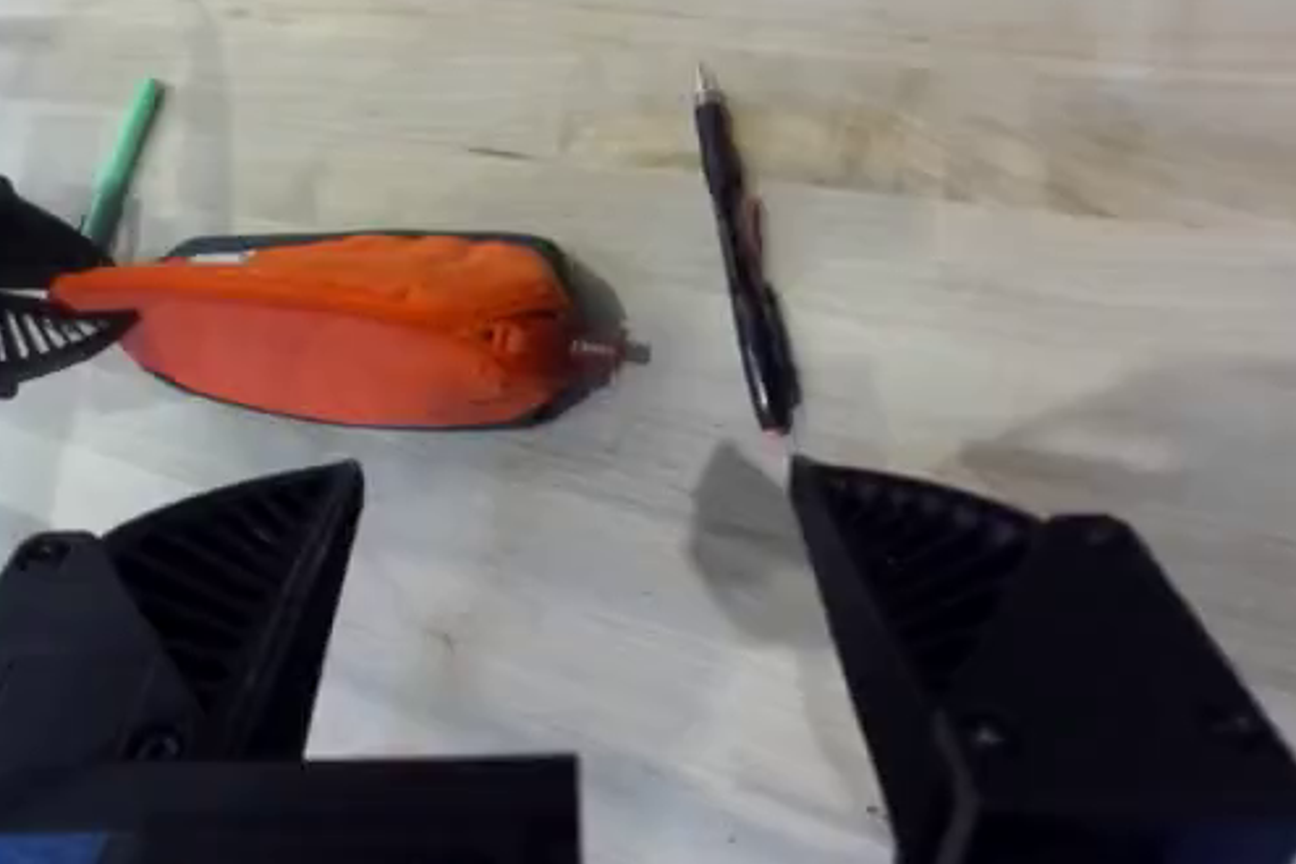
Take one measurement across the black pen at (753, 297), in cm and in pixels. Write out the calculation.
True span ≈ 14.8 cm
Endpoints: (703, 66), (783, 434)
Apparent span = sqrt((783 - 703)^2 + (434 - 66)^2) = 377 px
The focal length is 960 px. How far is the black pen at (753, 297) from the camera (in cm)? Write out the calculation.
Distance from the camera = focal length * true span / apparent span = 960 * 14.8 / 377 = 37.7 cm
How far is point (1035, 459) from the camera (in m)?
0.32
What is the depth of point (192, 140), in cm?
49.1
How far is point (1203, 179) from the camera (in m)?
0.30
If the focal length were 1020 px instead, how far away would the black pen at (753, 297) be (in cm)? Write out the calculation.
Distance from the camera = focal length * true span / apparent span = 1020 * 14.8 / 377 = 40.0 cm
